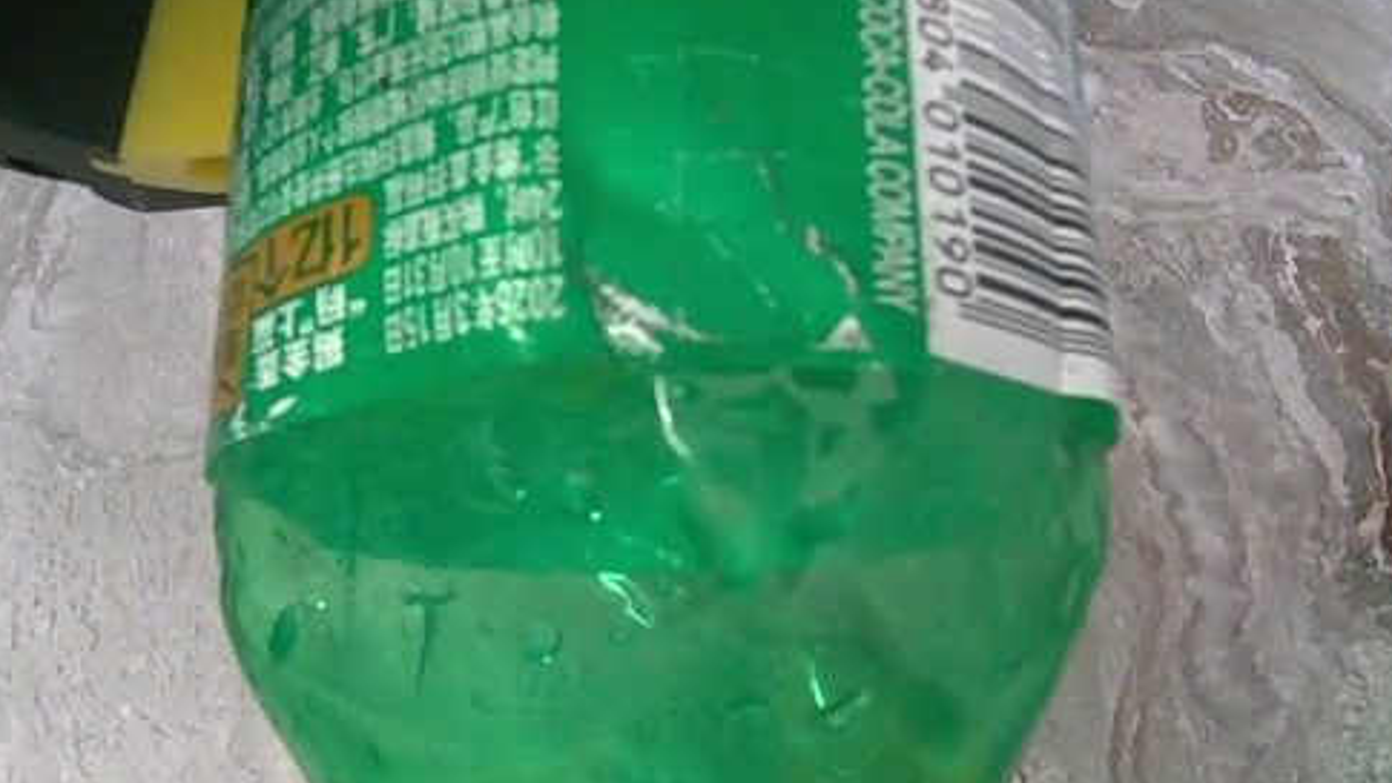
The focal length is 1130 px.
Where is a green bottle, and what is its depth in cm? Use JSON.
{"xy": [655, 663], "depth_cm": 5.8}
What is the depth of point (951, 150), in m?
0.063
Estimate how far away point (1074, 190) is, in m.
0.070
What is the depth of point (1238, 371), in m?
0.359
